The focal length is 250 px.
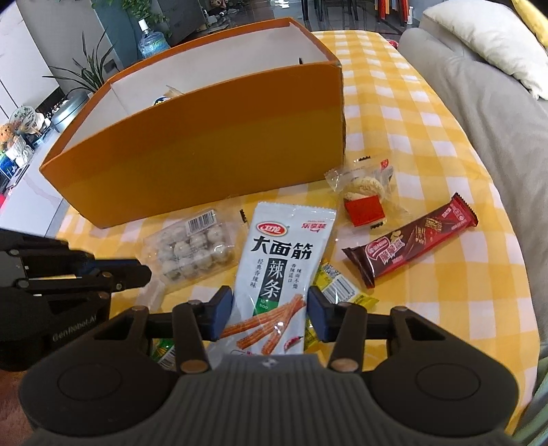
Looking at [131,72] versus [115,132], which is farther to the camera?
[131,72]

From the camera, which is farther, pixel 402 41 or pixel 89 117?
pixel 402 41

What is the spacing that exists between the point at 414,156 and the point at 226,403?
0.271 metres

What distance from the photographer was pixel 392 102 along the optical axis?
287 mm

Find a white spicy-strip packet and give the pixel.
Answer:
(277, 274)

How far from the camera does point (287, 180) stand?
0.766 ft

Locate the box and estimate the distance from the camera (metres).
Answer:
[205,154], 0.199 metres

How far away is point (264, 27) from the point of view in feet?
0.879

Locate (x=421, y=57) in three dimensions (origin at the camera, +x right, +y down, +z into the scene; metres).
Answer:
(0.439, -0.506, 0.521)

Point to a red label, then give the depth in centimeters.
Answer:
[366,199], 17.8 centimeters

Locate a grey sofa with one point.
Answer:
(480, 102)

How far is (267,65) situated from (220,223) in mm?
257

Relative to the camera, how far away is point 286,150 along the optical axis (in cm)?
20.5

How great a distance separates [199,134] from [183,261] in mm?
100

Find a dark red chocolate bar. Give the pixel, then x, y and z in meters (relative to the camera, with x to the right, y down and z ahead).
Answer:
(411,243), at (0.103, 0.009, 0.169)

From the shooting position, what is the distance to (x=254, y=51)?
11.66 inches

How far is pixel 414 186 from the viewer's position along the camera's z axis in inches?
8.32

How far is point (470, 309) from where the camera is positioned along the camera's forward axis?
14.4cm

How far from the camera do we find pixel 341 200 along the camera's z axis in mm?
219

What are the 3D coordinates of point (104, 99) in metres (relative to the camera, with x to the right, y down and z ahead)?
(-0.248, -0.198, 0.288)

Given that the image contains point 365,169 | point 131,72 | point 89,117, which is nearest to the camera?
point 365,169

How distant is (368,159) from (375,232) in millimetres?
60
